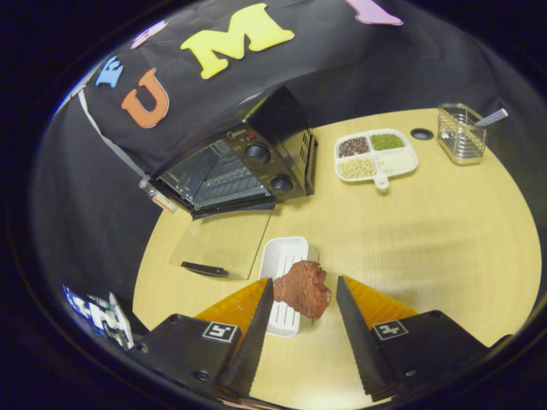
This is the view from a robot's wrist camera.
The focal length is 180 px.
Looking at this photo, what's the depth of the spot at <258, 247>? 32.9 cm
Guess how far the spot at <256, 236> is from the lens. 34.8 cm
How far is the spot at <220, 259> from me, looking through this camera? 36.3 cm
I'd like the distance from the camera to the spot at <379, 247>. 20.8 cm
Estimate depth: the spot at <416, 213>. 20.2 cm
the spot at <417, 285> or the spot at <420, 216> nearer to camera the spot at <417, 285>
